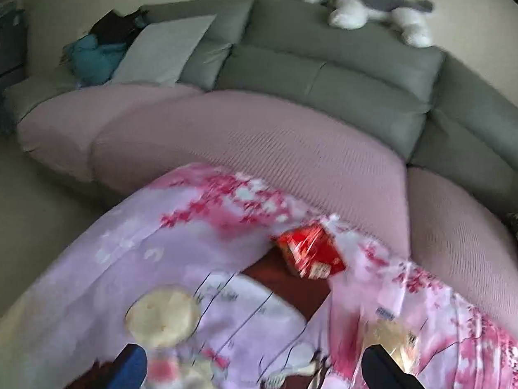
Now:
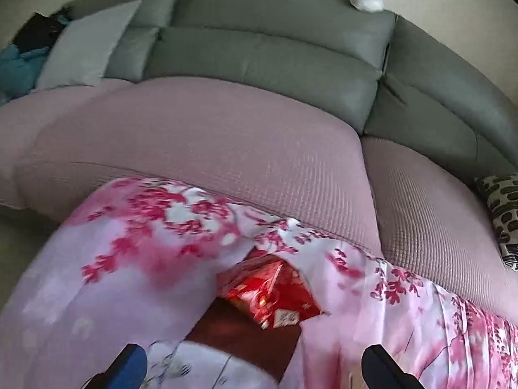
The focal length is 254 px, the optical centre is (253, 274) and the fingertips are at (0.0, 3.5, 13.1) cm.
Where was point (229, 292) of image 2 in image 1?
[279, 238]
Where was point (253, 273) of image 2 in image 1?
[299, 231]
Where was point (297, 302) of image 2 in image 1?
[330, 258]
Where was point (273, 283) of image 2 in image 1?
[313, 241]
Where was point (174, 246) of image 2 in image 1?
[238, 215]
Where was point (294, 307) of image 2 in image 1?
[327, 261]
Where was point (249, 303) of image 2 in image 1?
[293, 251]
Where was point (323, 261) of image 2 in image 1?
[355, 247]
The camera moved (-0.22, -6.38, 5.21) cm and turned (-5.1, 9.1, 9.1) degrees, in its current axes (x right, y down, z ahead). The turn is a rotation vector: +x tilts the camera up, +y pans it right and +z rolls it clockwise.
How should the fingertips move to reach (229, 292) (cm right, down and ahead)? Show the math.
Match in image 1: (279, 238)
Lens distortion: small
Corrected for the turn = (279, 238) rotated by (5.1, -9.1, -9.1) degrees = (231, 214)
Shift in y = 214 - 292 = -78 px
Pixels from centre = 214 - 274 = -60 px
Depth = (focal length · move down - pixels from centre · move ahead) / shift = (254 · (-6.38) - (-60) · 5.21) / (-78) = (-1620.52 - (-312.6)) / (-78) = -1307.92 / (-78) = 16.8 cm
Right of the camera = (x - centre x) · depth / focal length = (229 - 253) · 16.8 / 254 = -1.6 cm
Down from the camera = (y - centre y) · depth / focal length = (292 - 274) · 16.8 / 254 = 1.2 cm
From the fingertips = (right, down, depth) - fingertips = (-1.6, 1.2, 16.8) - (0.0, 3.5, 13.1) = (-1.6, -2.3, 3.7) cm
Would the fingertips close on that exact spot? no
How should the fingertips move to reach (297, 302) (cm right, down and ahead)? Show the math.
Match in image 1: (330, 258)
Lens distortion: small
Corrected for the turn = (330, 258) rotated by (5.1, -9.1, -9.1) degrees = (283, 227)
Shift in y = 227 - 302 = -75 px
Pixels from centre = 227 - 274 = -47 px
Depth = (focal length · move down - pixels from centre · move ahead) / shift = (254 · (-6.38) - (-47) · 5.21) / (-75) = (-1620.52 - (-244.87)) / (-75) = -1375.65 / (-75) = 18.3 cm
Right of the camera = (x - centre x) · depth / focal length = (297 - 253) · 18.3 / 254 = 3.2 cm
Down from the camera = (y - centre y) · depth / focal length = (302 - 274) · 18.3 / 254 = 2.0 cm
From the fingertips = (right, down, depth) - fingertips = (3.2, 2.0, 18.3) - (0.0, 3.5, 13.1) = (3.2, -1.5, 5.2) cm
Would the fingertips close on that exact spot? no
